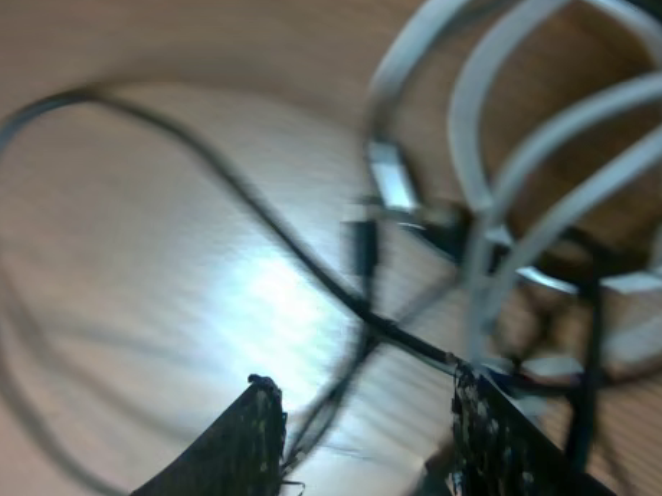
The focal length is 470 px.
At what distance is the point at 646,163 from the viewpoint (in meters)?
0.15

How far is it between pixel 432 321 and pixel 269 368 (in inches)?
2.91

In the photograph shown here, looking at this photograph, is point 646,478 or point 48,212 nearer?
point 646,478

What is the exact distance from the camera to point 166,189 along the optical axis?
0.638 feet

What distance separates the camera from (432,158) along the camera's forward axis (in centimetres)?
16.5

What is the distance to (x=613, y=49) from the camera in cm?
14.3

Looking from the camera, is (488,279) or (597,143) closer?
(597,143)

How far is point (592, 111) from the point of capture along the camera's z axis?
5.86 inches

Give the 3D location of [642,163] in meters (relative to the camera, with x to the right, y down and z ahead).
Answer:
(0.104, -0.028, 0.149)

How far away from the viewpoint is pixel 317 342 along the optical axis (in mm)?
195

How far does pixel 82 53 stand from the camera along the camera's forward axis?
189mm

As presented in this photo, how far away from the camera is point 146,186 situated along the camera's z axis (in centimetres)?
19.6

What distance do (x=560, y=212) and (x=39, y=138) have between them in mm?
211

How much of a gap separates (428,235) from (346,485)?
4.79 inches

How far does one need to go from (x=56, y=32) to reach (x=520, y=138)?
18.2cm

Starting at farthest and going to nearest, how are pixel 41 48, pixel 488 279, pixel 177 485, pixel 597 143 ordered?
pixel 41 48, pixel 488 279, pixel 597 143, pixel 177 485

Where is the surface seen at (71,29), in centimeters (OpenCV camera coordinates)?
(-10.1, -8.6, 18.7)

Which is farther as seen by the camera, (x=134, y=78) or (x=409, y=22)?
(x=134, y=78)

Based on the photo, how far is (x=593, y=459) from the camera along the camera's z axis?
179 millimetres

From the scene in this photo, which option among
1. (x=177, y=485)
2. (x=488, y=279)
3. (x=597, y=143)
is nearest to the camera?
(x=177, y=485)

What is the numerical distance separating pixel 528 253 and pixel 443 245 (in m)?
0.03

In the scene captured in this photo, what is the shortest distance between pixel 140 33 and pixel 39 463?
0.22 meters

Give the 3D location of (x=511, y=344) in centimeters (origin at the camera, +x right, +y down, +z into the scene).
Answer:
(7.0, 3.7, 17.5)
